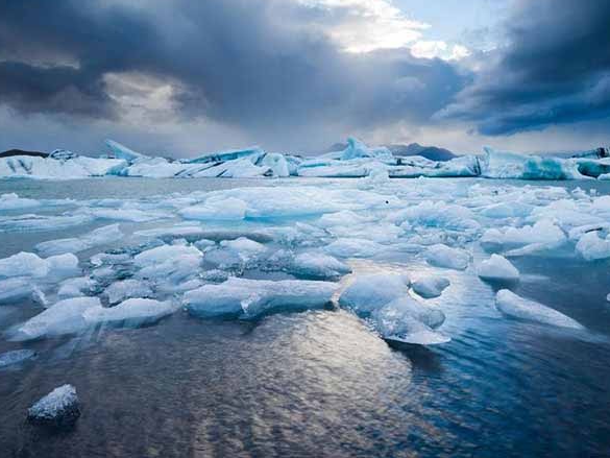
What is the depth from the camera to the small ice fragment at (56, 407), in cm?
246.5
